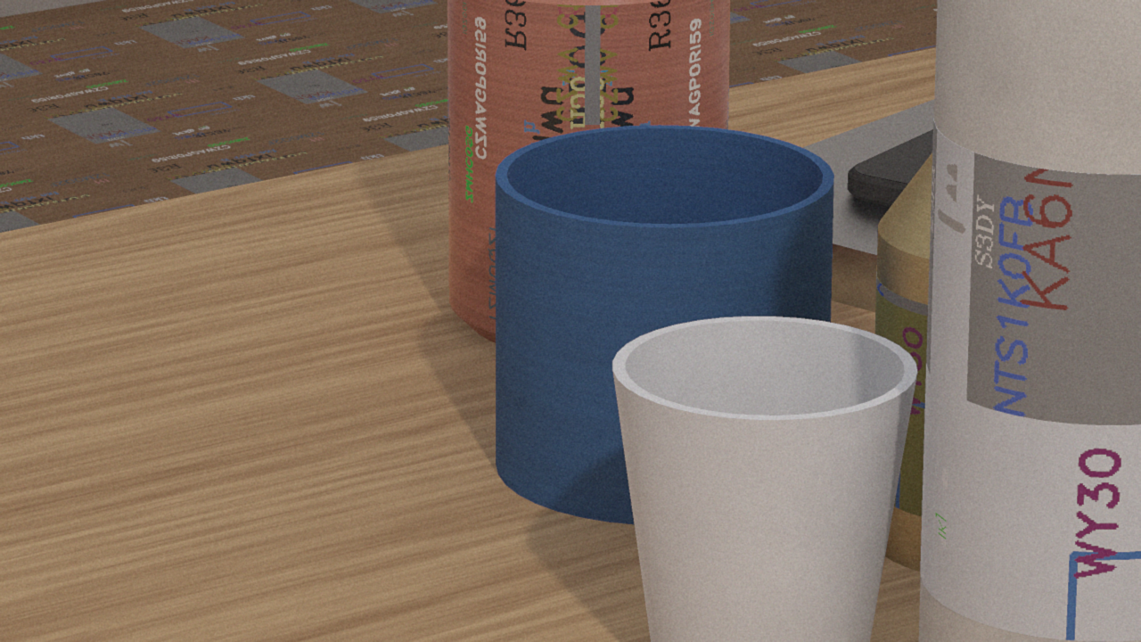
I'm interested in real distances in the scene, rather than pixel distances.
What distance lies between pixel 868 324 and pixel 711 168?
0.114 meters

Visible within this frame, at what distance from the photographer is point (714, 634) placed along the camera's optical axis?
114.6 cm

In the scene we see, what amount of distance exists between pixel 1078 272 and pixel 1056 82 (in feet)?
0.141

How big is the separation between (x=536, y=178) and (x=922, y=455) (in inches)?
5.72

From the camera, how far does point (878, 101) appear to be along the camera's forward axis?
1629 mm

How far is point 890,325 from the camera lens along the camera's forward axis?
1.227 meters

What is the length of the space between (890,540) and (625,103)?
17.6 cm

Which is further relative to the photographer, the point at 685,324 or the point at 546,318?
the point at 546,318

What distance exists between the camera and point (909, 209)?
1221 millimetres

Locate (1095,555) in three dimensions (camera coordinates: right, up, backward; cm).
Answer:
(11.7, -5.2, -108.6)

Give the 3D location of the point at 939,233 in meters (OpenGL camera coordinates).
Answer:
(0.083, 0.020, -1.092)

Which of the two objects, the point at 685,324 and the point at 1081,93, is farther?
the point at 685,324

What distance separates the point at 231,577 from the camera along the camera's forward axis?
123.3 centimetres

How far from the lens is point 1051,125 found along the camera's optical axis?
1.057 meters

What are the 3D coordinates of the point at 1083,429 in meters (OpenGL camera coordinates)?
(0.113, -0.024, -1.077)

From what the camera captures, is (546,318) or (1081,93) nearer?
(1081,93)

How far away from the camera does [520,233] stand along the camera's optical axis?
126.2 centimetres

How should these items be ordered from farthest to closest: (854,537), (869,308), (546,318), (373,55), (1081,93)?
1. (373,55)
2. (869,308)
3. (546,318)
4. (854,537)
5. (1081,93)

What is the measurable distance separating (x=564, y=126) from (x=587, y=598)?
7.35 inches

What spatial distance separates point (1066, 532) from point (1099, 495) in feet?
0.038

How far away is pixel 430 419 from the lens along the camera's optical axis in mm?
1341

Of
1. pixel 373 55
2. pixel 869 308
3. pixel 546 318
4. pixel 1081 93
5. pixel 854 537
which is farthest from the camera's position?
pixel 373 55

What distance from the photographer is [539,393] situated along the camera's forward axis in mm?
1270
